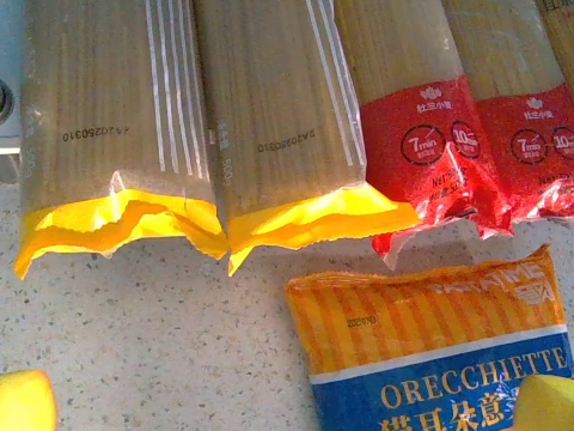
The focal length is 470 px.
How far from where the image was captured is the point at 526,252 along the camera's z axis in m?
0.354

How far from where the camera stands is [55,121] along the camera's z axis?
0.186m

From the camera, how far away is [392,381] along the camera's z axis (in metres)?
0.240

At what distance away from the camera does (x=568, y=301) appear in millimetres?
349

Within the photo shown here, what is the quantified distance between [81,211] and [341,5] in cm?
18.0

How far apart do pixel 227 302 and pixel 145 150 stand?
0.389 ft

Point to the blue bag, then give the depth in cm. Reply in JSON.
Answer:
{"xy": [444, 408], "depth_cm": 23.8}

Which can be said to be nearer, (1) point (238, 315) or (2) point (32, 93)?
(2) point (32, 93)

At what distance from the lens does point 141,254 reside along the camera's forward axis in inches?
10.57

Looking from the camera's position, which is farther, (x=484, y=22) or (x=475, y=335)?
(x=484, y=22)

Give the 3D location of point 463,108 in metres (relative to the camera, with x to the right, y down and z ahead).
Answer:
(0.090, -0.055, 0.240)

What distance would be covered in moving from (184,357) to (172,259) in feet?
0.187

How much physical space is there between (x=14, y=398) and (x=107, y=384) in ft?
0.575

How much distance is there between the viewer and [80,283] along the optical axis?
252 millimetres

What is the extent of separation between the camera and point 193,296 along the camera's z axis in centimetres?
26.8

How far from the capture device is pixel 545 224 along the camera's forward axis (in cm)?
36.9

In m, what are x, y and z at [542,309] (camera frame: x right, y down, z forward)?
(0.151, 0.056, 0.276)

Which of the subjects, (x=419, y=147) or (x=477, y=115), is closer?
(x=419, y=147)
